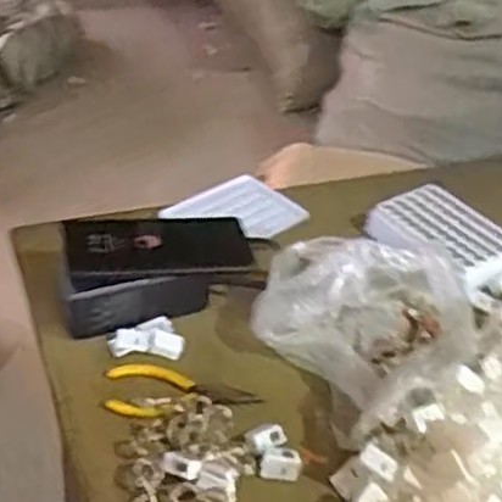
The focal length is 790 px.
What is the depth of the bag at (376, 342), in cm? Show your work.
Edge pixels: (283, 248), (408, 410)
Real span ≈ 16.8 cm
Apparent span = √((408 - 283)² + (410 - 248)²) = 205 px
Distance = focal length × real span / apparent span = 790 × 16.8 / 205 = 64.7 cm
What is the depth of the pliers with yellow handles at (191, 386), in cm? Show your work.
Edge pixels: (105, 373), (263, 400)
Real span ≈ 12.9 cm
Apparent span = √((263 - 105)² + (400 - 373)²) = 160 px
Distance = focal length × real span / apparent span = 790 × 12.9 / 160 = 63.7 cm
